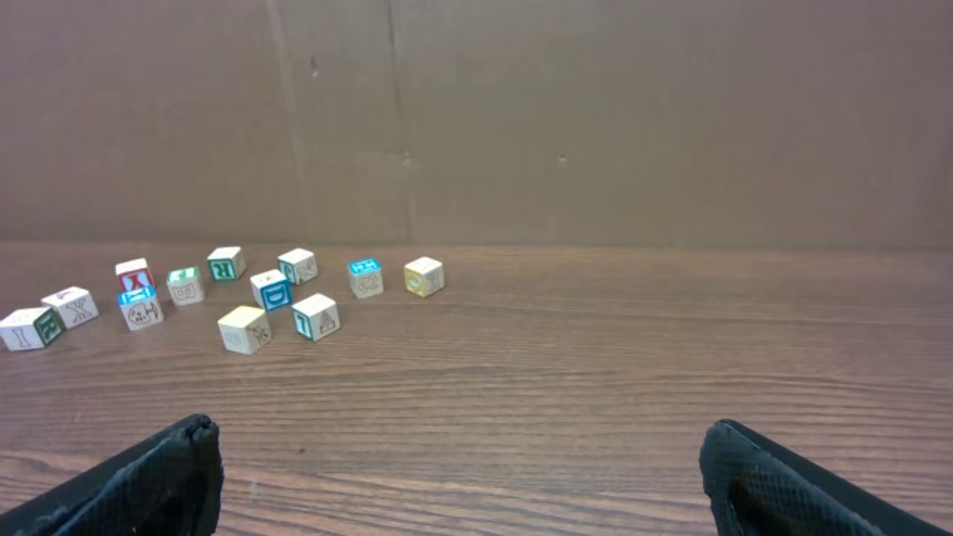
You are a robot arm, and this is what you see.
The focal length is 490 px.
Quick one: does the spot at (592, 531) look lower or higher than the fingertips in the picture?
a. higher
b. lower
b

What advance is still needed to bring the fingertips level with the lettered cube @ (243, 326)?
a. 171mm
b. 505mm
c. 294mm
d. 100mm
c

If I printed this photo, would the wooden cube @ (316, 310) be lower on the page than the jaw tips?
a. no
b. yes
a

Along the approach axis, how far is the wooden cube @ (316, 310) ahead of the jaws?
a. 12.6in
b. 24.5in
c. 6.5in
a

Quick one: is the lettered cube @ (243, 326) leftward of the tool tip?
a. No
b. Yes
b

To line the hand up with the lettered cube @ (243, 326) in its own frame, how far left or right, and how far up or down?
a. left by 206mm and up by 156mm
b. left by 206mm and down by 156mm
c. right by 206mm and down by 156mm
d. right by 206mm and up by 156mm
b

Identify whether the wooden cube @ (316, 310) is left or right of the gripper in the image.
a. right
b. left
b

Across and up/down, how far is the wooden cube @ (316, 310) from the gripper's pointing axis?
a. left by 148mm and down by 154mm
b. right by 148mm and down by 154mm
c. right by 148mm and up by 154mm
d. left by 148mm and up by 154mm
a

